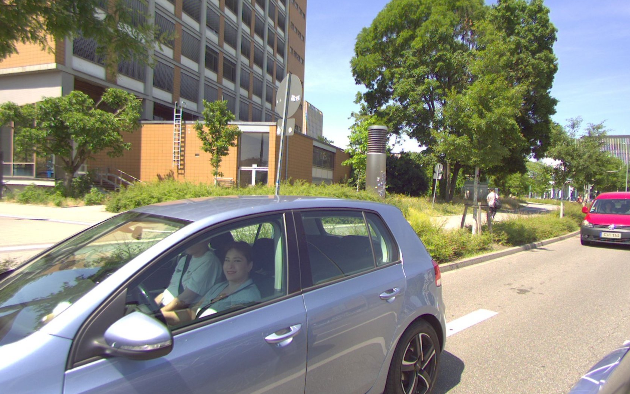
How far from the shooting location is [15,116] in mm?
18387

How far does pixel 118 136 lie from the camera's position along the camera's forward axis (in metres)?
19.5

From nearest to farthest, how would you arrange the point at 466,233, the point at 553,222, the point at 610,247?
1. the point at 466,233
2. the point at 610,247
3. the point at 553,222

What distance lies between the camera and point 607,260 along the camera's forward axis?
9.21 m

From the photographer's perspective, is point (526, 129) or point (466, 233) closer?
point (466, 233)

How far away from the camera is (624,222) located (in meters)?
11.9

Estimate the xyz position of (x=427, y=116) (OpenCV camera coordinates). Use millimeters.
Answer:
(9660, -6681, 32371)

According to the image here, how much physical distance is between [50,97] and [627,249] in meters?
25.5

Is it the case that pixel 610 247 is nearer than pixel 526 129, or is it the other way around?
pixel 610 247

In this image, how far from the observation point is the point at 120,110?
2074cm

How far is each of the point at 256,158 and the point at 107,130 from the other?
9685mm

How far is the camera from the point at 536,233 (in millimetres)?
13043

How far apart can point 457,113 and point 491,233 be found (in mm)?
3340

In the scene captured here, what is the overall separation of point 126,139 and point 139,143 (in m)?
1.13

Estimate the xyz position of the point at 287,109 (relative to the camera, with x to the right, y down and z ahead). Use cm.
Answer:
(-39, -120, 525)

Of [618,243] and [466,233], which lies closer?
[466,233]

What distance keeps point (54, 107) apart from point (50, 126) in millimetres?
1067

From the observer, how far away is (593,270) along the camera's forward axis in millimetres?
7874

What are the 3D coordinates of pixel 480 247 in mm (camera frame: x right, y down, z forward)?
(4305, 1274, 9914)

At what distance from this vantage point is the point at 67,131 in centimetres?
1841

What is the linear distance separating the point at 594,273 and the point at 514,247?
263 cm

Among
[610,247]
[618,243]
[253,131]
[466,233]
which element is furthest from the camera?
[253,131]

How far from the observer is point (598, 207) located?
14.1 m
